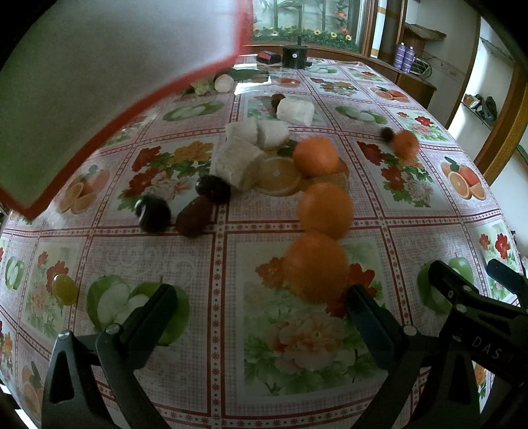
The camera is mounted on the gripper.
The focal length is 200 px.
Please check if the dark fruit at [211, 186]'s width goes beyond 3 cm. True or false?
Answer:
False
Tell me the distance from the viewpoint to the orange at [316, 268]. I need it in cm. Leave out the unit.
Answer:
9.3
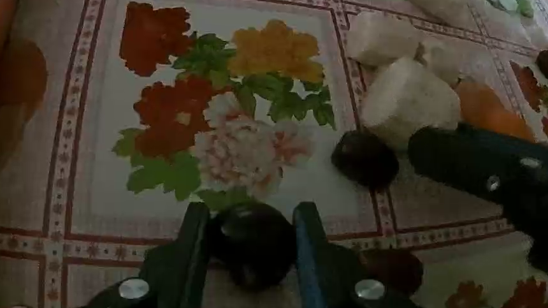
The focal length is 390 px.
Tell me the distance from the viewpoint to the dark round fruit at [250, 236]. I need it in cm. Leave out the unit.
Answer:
10.8
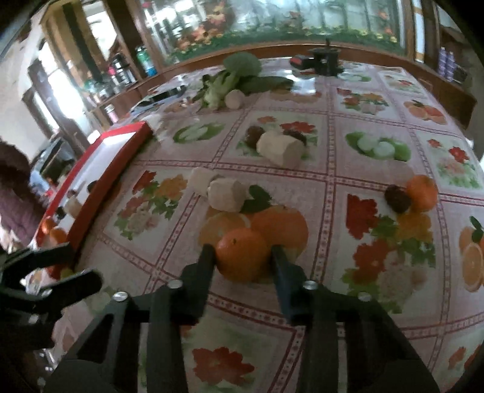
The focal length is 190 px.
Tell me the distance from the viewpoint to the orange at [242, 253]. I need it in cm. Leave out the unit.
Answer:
10.5
